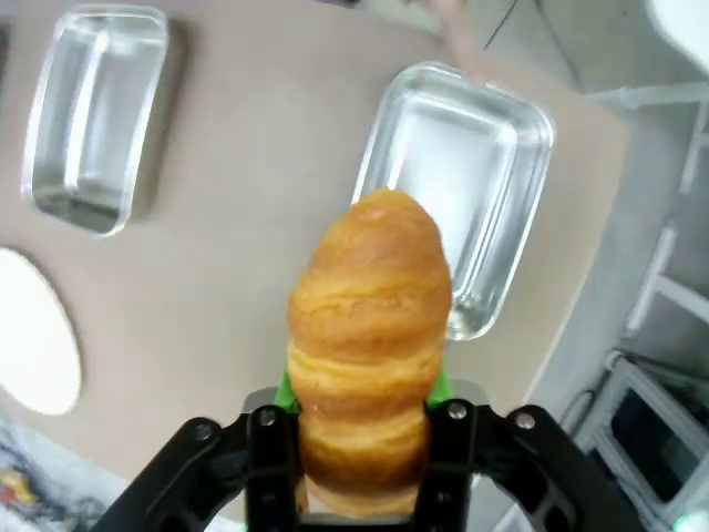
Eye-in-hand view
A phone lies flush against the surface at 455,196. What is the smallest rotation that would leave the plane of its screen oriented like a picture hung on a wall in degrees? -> 90
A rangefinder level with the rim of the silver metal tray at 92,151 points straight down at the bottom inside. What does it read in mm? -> 56
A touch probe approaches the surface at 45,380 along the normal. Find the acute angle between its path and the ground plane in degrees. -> 84
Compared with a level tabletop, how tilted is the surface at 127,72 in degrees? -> 3
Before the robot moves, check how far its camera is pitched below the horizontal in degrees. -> 74
